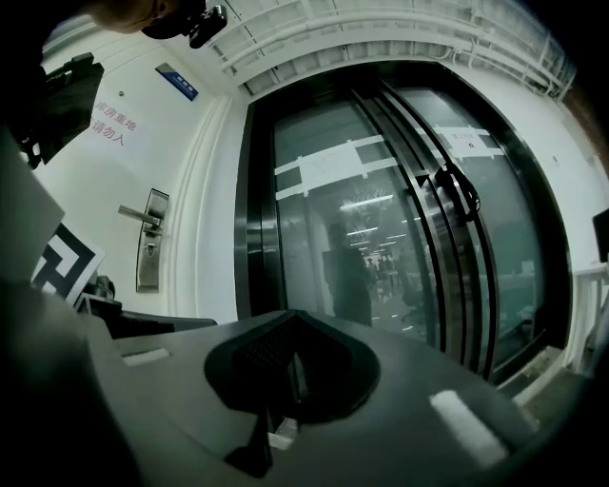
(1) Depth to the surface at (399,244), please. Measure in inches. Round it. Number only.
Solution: 20
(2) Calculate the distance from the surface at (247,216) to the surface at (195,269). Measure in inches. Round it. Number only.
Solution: 13
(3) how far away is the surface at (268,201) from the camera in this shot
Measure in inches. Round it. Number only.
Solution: 30
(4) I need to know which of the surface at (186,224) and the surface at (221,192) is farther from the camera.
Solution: surface at (221,192)
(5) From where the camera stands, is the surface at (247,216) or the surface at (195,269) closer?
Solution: surface at (195,269)
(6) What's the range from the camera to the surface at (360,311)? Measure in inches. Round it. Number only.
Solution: 20
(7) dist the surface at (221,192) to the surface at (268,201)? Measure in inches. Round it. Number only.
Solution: 10
